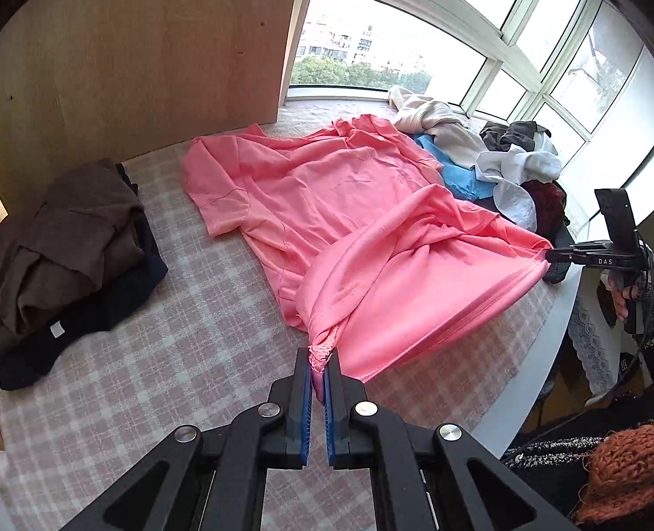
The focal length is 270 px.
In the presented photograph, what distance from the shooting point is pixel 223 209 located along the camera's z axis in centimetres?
31.6

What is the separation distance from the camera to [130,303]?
8.91 inches

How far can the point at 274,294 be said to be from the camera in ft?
0.928

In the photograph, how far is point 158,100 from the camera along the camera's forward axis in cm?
31.1

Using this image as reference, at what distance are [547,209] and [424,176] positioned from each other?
344 millimetres

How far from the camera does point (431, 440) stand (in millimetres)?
64

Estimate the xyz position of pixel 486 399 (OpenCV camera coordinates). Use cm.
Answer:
(20.9, 16.8, 27.7)

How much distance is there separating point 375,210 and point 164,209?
0.961 feet

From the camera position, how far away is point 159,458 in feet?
0.155

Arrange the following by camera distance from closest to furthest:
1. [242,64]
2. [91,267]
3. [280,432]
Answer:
[280,432] < [91,267] < [242,64]

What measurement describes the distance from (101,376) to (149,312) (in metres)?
0.089

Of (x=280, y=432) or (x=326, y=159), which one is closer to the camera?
(x=280, y=432)

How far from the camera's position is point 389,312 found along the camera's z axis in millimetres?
155

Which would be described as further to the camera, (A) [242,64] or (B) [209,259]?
(A) [242,64]

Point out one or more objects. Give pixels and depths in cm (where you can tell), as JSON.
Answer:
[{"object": "wooden panel", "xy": [146, 65]}, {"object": "checked table cover", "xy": [181, 338], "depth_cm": 23.3}, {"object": "pink shirt", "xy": [345, 215], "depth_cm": 36.6}]

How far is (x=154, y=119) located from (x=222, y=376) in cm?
40.3

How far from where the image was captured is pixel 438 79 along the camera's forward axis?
762 mm

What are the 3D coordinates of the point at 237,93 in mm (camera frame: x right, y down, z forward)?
(-152, -302, 387)
